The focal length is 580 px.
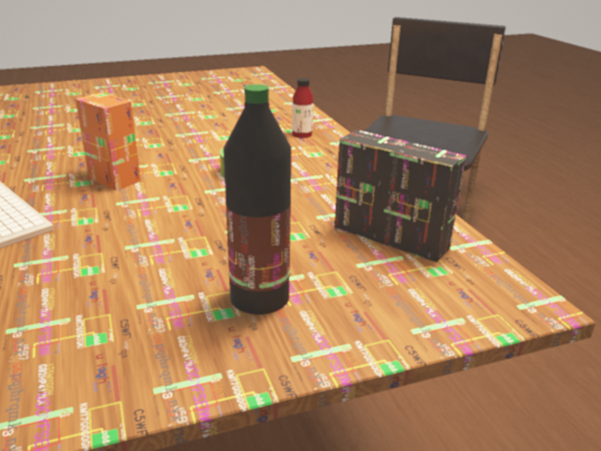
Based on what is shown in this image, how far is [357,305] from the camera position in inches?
33.03

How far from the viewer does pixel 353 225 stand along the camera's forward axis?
1.014 meters

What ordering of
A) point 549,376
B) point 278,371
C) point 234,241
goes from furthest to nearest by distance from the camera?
point 549,376 > point 234,241 > point 278,371

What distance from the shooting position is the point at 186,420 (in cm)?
64.4

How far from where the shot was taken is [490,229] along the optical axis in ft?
8.349

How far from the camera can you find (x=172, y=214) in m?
1.074

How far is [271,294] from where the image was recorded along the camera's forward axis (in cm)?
80.4

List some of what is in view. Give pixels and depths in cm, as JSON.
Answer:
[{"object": "box", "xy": [398, 193], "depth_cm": 93.6}, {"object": "bottle", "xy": [258, 207], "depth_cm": 73.3}]

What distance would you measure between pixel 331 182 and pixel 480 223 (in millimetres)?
1566

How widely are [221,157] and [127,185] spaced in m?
0.201

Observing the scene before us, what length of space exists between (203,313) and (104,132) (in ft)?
1.587

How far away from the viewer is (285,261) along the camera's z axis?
799 millimetres

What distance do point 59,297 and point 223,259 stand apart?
0.831 ft

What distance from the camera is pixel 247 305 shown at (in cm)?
81.1

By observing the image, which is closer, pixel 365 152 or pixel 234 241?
pixel 234 241

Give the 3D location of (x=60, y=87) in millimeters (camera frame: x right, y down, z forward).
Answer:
(-758, -435, 1809)

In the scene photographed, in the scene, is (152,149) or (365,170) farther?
(152,149)

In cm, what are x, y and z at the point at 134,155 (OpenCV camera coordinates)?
(-33.7, -14.2, 116.7)
